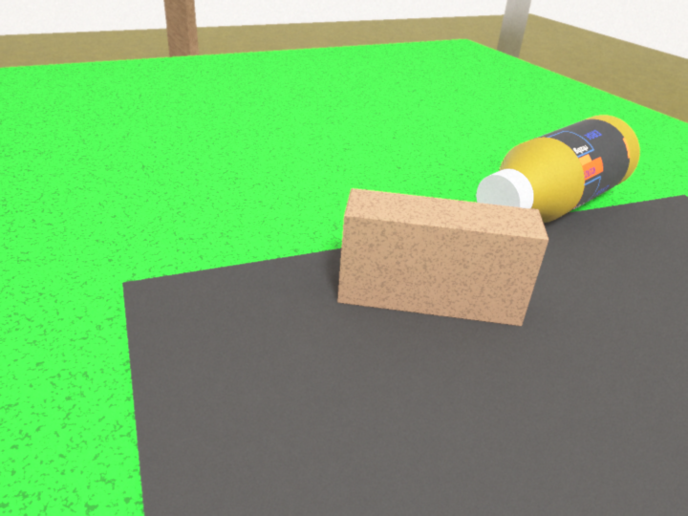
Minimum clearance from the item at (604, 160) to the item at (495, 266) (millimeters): 45
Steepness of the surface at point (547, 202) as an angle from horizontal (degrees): 87
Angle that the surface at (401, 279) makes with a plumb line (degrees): 0
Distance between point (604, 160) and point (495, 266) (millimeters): 148
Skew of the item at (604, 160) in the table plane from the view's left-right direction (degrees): 41
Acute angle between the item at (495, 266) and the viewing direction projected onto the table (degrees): 85
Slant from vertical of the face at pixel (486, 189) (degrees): 0
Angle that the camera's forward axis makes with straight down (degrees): 56
